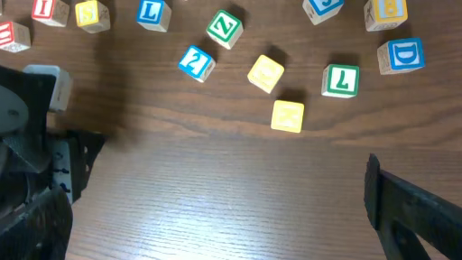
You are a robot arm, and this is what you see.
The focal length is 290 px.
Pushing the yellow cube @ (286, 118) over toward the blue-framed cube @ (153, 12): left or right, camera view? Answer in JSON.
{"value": "left"}
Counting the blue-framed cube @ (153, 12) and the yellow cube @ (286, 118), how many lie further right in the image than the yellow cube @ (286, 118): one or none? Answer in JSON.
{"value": "none"}
